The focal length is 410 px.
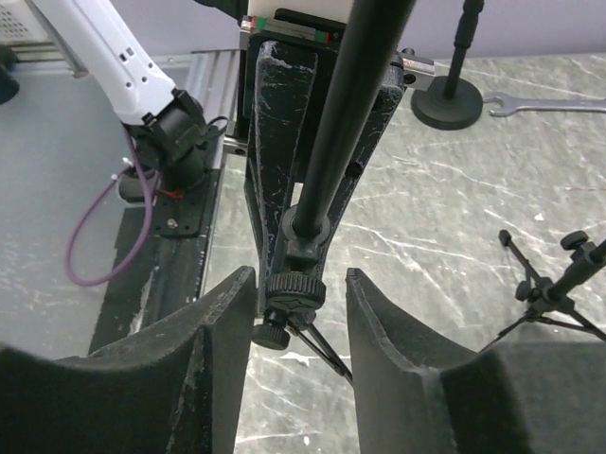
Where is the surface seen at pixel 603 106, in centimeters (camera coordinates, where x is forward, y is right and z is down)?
(61.1, 46.3, -18.6)

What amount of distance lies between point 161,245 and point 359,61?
0.522 m

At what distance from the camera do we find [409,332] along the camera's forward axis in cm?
8.6

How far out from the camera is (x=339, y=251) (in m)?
0.530

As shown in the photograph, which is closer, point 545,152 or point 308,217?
point 308,217

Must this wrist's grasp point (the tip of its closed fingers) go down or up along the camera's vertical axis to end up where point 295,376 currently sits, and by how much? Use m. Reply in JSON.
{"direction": "down", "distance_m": 0.148}

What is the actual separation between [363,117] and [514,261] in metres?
0.484

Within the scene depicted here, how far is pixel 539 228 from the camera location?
1.705 feet

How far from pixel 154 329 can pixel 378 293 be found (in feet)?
0.188

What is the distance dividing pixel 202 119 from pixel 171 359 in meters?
0.487

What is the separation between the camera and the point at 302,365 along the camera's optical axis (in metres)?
0.460

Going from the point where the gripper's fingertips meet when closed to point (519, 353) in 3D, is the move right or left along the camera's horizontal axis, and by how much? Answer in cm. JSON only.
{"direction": "right", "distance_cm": 1.9}

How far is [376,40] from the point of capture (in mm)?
73

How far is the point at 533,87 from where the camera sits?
651mm

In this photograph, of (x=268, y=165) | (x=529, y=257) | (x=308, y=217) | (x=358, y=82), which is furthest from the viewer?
(x=529, y=257)

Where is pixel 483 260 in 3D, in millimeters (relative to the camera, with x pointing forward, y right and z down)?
(504, 225, 42)

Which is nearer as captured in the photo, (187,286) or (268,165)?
(268,165)

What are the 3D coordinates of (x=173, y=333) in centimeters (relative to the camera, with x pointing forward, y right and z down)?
(8.7, -2.7, 2.2)

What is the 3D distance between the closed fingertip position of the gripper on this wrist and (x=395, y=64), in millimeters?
88

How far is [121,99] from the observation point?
1.474 feet

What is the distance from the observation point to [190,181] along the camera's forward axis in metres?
0.576

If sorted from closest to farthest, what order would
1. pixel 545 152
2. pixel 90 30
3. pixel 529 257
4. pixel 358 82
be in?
pixel 358 82, pixel 90 30, pixel 529 257, pixel 545 152

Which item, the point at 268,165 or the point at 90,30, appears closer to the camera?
the point at 268,165

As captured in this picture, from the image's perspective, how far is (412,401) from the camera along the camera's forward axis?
5.0 cm

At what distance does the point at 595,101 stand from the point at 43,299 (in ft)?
2.759

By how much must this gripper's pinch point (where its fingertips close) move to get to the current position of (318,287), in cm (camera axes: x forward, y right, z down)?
(-0.3, 0.7, 0.3)

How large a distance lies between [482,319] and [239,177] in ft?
1.241
